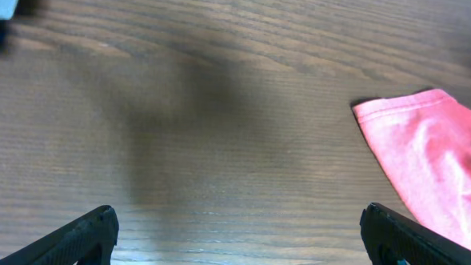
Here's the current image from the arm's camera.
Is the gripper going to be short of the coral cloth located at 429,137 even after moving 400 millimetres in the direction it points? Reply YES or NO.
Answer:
NO
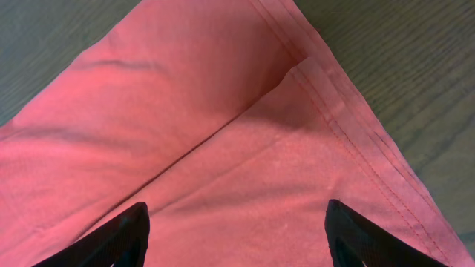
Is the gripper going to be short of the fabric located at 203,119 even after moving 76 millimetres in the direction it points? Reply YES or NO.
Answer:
YES
